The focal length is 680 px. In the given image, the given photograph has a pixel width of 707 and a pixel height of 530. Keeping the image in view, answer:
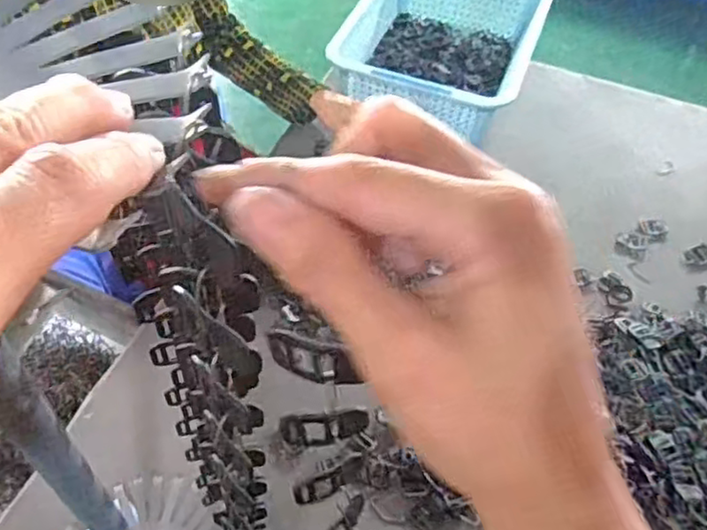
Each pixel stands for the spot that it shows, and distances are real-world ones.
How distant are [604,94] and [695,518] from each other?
712 mm

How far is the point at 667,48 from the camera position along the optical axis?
2.62 m

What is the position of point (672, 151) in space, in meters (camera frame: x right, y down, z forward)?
(0.510, -0.186, 1.167)

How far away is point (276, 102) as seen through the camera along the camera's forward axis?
3.736 ft

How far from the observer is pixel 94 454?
787mm

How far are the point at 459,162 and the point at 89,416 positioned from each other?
73.1cm

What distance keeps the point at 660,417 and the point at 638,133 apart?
0.54 m

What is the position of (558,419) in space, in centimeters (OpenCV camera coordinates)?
(4.6, 3.5, 16.3)

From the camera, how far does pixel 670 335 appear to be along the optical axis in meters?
0.92

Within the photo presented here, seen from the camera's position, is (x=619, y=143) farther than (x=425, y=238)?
Yes

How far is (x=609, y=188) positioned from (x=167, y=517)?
0.81 metres

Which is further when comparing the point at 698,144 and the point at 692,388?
the point at 698,144

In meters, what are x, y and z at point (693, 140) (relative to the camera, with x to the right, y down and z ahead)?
(0.545, -0.204, 1.176)

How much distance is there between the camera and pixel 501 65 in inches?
49.40

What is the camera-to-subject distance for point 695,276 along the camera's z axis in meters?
1.02

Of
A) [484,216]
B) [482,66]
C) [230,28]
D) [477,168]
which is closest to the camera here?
[484,216]

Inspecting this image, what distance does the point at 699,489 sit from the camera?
2.650 ft

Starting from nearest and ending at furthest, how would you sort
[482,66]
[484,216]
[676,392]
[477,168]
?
[484,216], [477,168], [676,392], [482,66]

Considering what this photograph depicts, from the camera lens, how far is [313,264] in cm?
16.4

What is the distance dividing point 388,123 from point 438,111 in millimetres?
910

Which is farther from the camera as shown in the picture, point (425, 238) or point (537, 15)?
point (537, 15)

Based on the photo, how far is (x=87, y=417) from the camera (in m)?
0.79

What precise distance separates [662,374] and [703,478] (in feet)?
0.40
